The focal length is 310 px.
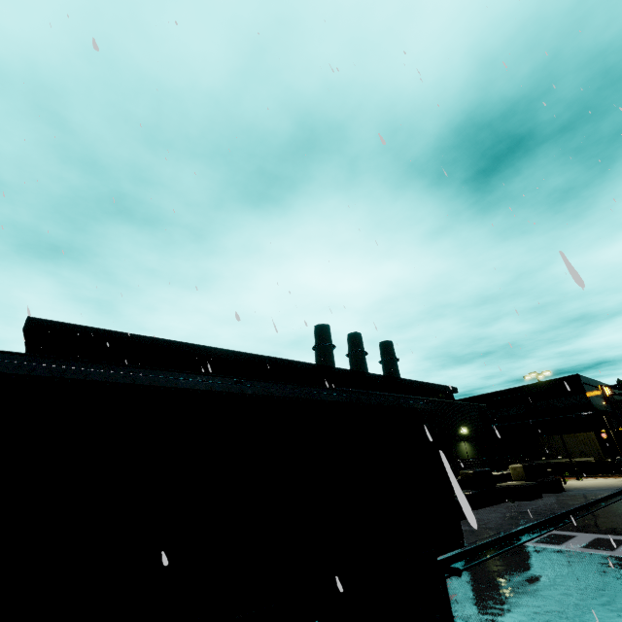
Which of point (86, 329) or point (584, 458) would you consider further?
point (584, 458)

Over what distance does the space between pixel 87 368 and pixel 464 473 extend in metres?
20.7

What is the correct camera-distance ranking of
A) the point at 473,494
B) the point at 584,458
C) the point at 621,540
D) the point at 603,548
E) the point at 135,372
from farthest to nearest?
the point at 584,458
the point at 473,494
the point at 621,540
the point at 603,548
the point at 135,372

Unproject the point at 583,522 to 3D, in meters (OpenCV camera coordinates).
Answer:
(11.64, 9.03, 13.28)

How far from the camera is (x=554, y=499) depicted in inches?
726

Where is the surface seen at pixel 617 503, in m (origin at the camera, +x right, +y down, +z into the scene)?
(16.79, 10.56, 17.03)

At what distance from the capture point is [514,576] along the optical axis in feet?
25.9

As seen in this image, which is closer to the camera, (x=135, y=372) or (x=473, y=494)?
(x=135, y=372)

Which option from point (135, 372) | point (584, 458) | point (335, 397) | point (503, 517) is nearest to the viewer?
point (135, 372)

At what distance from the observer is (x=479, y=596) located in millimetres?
6941

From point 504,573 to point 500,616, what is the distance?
2755 millimetres

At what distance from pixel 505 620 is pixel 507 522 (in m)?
8.97

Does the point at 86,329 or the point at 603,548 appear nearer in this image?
the point at 603,548

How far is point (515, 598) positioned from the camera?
6.72 m

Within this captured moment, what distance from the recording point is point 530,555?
31.1 ft

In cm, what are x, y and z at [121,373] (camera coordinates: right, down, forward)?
(-231, 76, 379)

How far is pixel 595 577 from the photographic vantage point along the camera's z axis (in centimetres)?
749

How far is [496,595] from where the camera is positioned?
22.7ft

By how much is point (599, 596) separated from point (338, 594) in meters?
6.45

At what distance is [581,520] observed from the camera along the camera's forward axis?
1367 cm

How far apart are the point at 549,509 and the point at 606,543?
5833mm

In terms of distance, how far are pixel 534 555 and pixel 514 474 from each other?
1497 centimetres

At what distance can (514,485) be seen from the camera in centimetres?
1888
